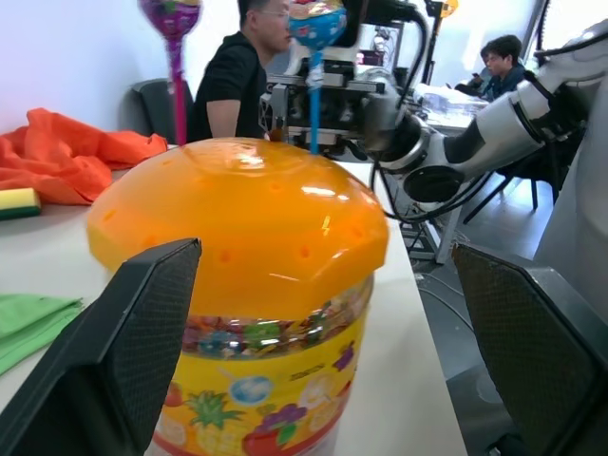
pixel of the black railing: Not in this picture
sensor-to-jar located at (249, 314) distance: 0.14 m
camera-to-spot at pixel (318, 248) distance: 0.15 m
